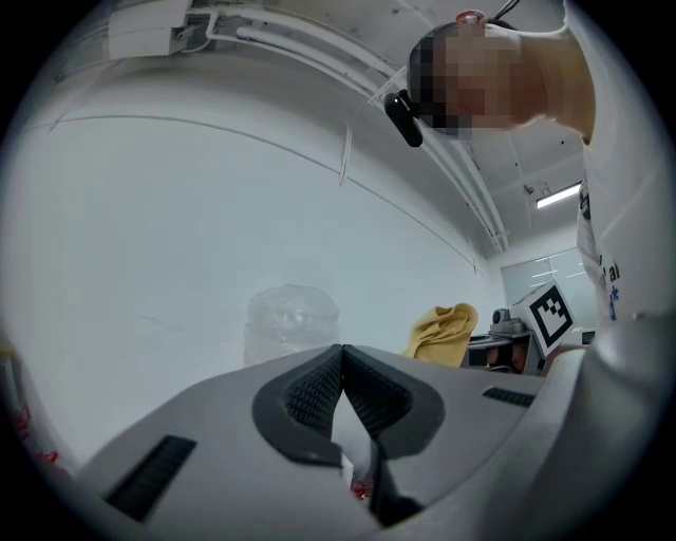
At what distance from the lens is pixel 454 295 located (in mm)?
1338

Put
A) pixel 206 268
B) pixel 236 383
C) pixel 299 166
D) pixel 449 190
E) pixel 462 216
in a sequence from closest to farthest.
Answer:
pixel 236 383
pixel 206 268
pixel 299 166
pixel 449 190
pixel 462 216

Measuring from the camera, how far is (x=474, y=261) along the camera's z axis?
2.036 metres

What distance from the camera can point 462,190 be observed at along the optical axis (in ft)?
4.537

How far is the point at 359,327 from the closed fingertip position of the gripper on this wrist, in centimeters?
63.9

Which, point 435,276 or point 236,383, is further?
point 435,276

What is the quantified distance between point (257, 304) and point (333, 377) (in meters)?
0.327

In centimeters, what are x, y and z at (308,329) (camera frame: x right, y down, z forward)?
(-6.8, 14.0, 34.9)

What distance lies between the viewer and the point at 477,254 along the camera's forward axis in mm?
2272

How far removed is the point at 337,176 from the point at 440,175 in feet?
4.974

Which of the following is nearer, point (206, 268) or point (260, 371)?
point (260, 371)

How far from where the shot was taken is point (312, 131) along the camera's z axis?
2.760 ft

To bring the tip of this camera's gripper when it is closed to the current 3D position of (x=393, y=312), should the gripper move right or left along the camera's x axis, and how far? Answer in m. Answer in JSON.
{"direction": "right", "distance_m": 0.294}

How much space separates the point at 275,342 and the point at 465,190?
2.124 meters

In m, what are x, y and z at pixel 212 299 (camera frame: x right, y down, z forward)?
(-0.413, 0.103, 0.440)

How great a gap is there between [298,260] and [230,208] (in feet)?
1.116

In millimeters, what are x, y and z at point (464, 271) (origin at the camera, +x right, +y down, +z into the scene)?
(1520, 33, 1643)

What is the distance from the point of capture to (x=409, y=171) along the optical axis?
1.415m

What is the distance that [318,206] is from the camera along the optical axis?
29.26 inches

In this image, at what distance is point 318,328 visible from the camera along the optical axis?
0.359m

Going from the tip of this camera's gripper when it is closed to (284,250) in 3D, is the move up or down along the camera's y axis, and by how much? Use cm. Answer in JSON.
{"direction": "up", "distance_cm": 12.2}

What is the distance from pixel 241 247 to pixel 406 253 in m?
0.954

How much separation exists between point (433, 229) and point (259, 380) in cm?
167.7

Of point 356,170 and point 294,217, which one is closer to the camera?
point 294,217

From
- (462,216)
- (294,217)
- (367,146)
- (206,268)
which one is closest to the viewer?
(206,268)

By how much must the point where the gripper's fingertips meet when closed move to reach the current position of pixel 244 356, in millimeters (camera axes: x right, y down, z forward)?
(-319, 239, 334)

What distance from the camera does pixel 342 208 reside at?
2.700 feet
